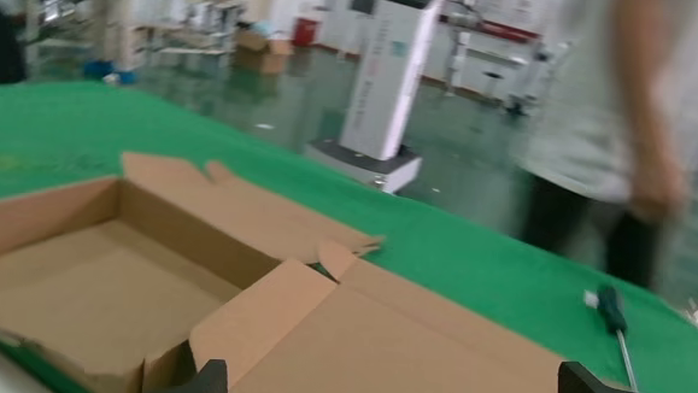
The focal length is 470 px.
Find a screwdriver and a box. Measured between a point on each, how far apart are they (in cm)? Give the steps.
Screwdriver: pixel (610, 303), depth ≈ 61.6 cm
Box: pixel (259, 53), depth ≈ 558.2 cm
Gap in the image plane ≈ 219.5 cm
Depth gap = 558.2 − 61.6 = 496.6 cm
Straight-line distance = √(gap in the image plane² + depth gap²) = √(219.5² + 496.6²) = 542.9 cm
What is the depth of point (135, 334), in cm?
39.4
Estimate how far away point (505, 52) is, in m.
6.395
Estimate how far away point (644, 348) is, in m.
0.570
